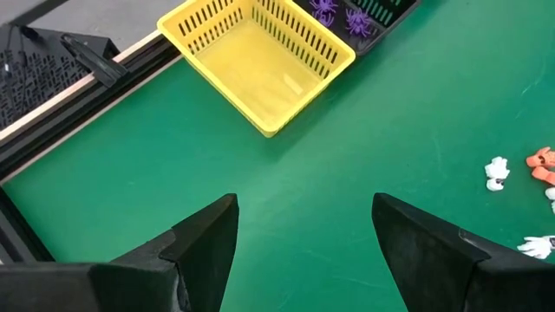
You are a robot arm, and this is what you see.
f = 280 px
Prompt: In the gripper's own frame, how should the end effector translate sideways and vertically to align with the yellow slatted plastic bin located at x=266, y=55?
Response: left 2.6 cm, then up 5.8 cm

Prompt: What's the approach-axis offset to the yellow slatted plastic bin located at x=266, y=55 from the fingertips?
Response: roughly 22.9 cm

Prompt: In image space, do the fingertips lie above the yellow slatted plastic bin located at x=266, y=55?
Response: no

